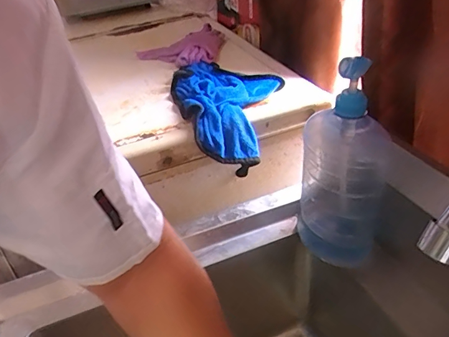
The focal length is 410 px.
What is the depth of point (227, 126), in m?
0.662
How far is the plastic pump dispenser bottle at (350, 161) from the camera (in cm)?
51.0
